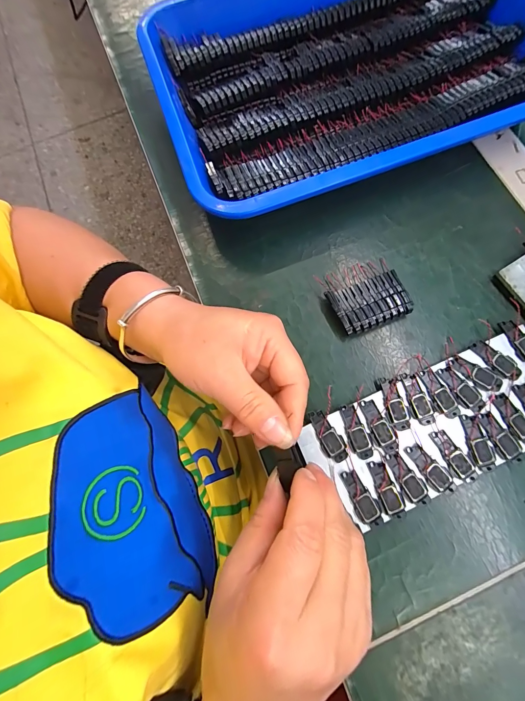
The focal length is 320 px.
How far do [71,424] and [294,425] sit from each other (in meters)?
0.126

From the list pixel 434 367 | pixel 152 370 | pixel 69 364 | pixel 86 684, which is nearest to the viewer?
pixel 86 684

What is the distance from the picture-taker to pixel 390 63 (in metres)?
0.278

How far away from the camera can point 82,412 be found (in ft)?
0.656

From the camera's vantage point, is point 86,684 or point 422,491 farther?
point 422,491

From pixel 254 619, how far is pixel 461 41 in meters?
0.467

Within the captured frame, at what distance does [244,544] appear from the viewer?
0.605ft

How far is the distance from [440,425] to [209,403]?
21.2 centimetres

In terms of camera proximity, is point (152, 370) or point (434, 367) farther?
point (152, 370)

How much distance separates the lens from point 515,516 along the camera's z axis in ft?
0.708

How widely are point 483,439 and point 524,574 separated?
8.8cm

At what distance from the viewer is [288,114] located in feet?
0.875

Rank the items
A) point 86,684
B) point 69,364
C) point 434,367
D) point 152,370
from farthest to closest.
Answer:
point 152,370 > point 434,367 > point 69,364 > point 86,684

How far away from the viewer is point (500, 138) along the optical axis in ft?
0.885

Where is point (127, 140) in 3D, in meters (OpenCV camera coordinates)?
(-0.559, -0.896, 1.341)

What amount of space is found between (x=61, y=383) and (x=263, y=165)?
0.219 m

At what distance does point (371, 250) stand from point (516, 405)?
16.3 cm

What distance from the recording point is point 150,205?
124.0cm

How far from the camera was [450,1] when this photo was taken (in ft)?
0.899

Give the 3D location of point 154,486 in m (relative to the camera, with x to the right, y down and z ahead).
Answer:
(-0.066, 0.083, 0.217)

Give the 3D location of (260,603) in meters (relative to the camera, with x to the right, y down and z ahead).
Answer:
(0.001, 0.105, 0.145)

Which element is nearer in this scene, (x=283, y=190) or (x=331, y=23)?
(x=283, y=190)

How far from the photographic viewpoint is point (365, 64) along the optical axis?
282 mm
